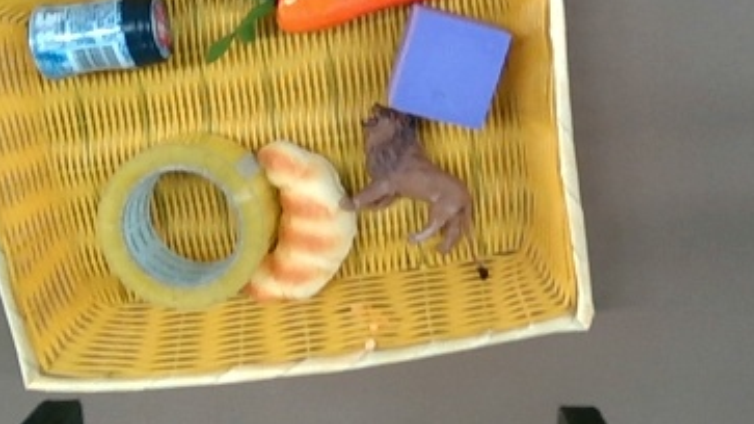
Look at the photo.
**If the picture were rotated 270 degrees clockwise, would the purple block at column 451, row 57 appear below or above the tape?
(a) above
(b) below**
(a)

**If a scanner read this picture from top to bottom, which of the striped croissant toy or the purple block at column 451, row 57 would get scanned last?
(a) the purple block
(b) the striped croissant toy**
(b)

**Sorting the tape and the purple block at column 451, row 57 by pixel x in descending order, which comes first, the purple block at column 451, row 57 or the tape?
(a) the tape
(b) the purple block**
(b)

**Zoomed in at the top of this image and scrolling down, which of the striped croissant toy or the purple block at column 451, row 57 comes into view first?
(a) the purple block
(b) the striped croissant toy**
(a)

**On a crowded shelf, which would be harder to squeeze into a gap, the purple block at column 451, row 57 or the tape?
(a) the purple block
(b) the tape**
(b)

